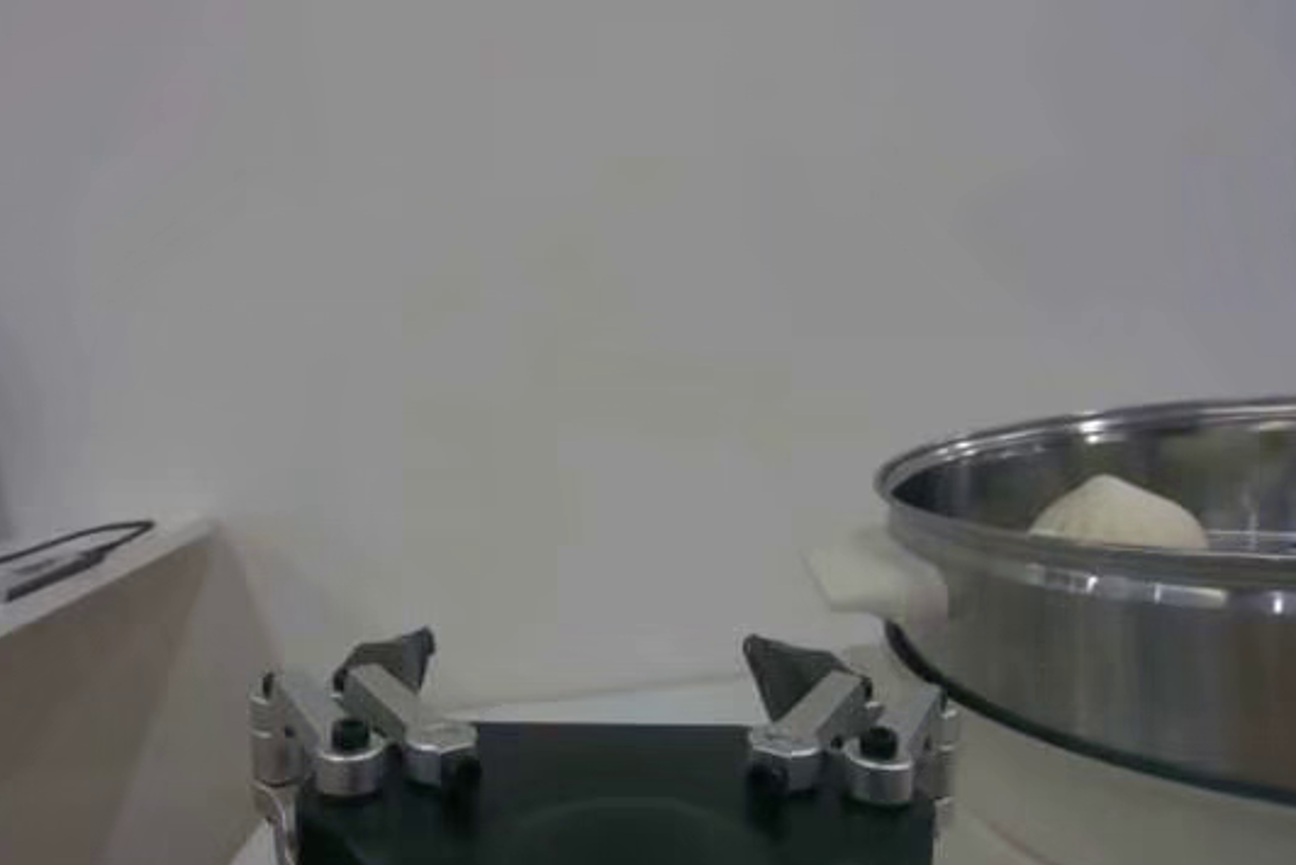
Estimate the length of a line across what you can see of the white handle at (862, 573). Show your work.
Real size ≈ 5.0 cm
Edge pixels: (812, 573), (939, 573)
Apparent size = 939 - 812 = 127 px
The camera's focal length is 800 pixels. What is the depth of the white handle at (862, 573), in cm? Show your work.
Depth = focal length × real size / apparent size = 800 × 5.0 / 127 = 31.5 cm
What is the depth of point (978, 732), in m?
0.298
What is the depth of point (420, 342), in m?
0.675
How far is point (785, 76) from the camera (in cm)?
62.3
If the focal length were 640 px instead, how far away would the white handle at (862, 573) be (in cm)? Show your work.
Depth = focal length × real size / apparent size = 640 × 5.0 / 127 = 25.2 cm
